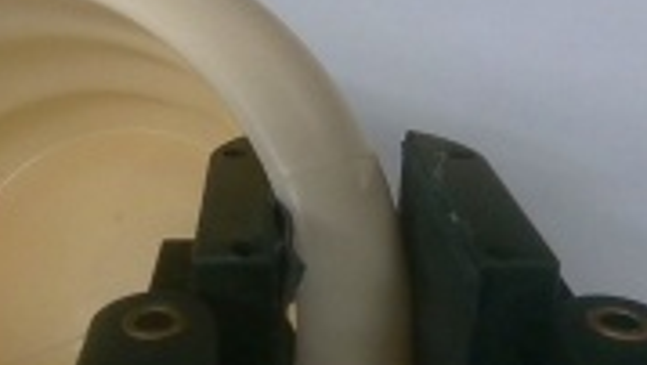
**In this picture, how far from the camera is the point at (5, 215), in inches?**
6.4

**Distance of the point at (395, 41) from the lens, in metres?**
0.230

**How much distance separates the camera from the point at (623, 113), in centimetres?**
21.3

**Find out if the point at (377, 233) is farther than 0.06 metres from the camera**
Yes

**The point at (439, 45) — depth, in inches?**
9.0

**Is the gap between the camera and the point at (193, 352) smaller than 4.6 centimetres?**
No

